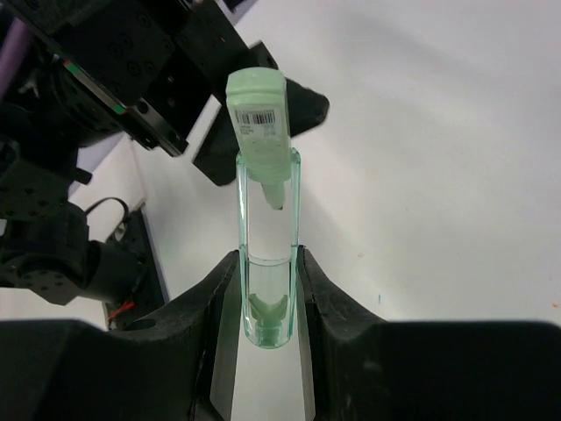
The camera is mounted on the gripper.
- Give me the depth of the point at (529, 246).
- About 0.204 m
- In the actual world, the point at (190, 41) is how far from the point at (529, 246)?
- About 0.224 m
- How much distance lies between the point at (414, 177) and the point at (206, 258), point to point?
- About 0.217 m
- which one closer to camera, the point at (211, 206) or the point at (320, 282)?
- The point at (320, 282)
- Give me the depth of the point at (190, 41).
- About 0.176 m
